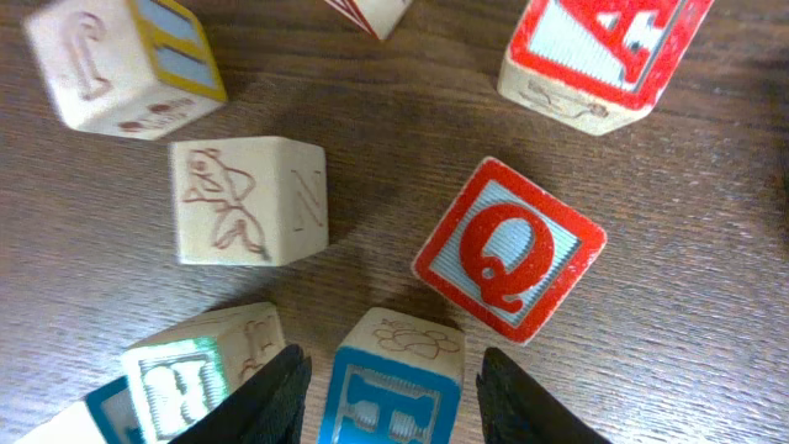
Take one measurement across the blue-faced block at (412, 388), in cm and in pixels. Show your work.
Actual size ≈ 3.0 cm
Opposite edges: (332, 372), (460, 399)
Apparent size = √((460 - 332)² + (399 - 372)²) = 131 px
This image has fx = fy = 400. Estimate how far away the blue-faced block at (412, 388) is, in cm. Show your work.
Distance from the camera = focal length · actual size / apparent size = 400 · 3.0 / 131 = 9.2 cm
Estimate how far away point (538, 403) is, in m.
0.07
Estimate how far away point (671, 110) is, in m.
0.10
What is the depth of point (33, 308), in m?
0.15
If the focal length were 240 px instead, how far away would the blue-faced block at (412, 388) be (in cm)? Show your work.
Distance from the camera = focal length · actual size / apparent size = 240 · 3.0 / 131 = 5.5 cm
